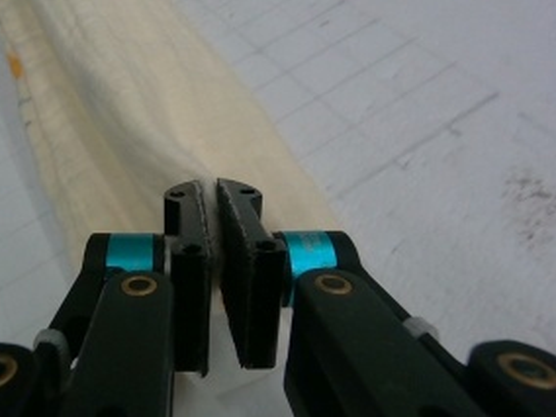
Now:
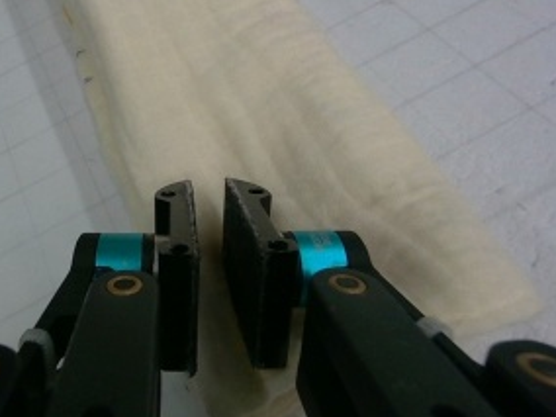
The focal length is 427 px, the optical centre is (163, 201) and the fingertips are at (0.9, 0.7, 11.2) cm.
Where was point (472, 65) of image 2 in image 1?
[315, 97]
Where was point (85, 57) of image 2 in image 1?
[29, 104]
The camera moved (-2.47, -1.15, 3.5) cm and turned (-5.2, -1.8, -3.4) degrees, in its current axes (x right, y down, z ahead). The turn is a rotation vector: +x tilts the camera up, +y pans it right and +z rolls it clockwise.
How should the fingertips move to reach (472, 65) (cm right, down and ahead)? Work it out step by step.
Same point in image 1: (315, 97)
Lens distortion: small
Corrected for the turn = (315, 97) rotated by (5.2, 1.8, 3.4) degrees = (342, 63)
Disparity in x = 342 - 472 = -130 px
Pixels from centre = 342 - 163 = 179 px
Depth = (focal length * move right - pixels from centre * move ahead) / disparity = (427 * (-2.47) - 179 * 3.5) / (-130) = (-1054.69 - 626.5) / (-130) = -1681.19 / (-130) = 12.9 cm
Right of the camera = (x - centre x) * depth / focal length = (472 - 163) * 12.9 / 427 = 9.3 cm
Down from the camera = (y - centre y) * depth / focal length = (65 - 201) * 12.9 / 427 = -4.1 cm
From the fingertips = (right, down, depth) - fingertips = (9.3, -4.1, 12.9) - (0.9, 0.7, 11.2) = (8.4, -4.8, 1.7) cm
Between the fingers? no
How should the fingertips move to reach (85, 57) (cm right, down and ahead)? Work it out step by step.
Same point in image 1: (29, 104)
Lens distortion: small
Corrected for the turn = (29, 104) rotated by (5.2, 1.8, 3.4) degrees = (48, 56)
Disparity in x = 48 - 85 = -37 px
Pixels from centre = 48 - 163 = -115 px
Depth = (focal length * move right - pixels from centre * move ahead) / disparity = (427 * (-2.47) - (-115) * 3.5) / (-37) = (-1054.69 - (-402.5)) / (-37) = -652.19 / (-37) = 17.6 cm
Right of the camera = (x - centre x) * depth / focal length = (85 - 163) * 17.6 / 427 = -3.2 cm
Down from the camera = (y - centre y) * depth / focal length = (57 - 201) * 17.6 / 427 = -5.9 cm
From the fingertips = (right, down, depth) - fingertips = (-3.2, -5.9, 17.6) - (0.9, 0.7, 11.2) = (-4.1, -6.6, 6.4) cm
Between the fingers? no
